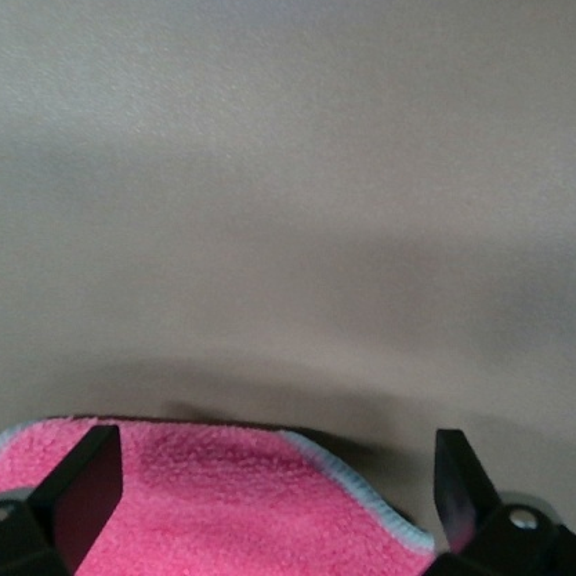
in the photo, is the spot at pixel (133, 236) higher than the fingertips Yes.
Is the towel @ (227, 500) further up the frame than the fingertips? No.
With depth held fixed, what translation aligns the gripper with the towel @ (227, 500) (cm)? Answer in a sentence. Relative to where the gripper currently aims, the towel @ (227, 500) lies 1.7 centimeters left and 1.8 centimeters down.
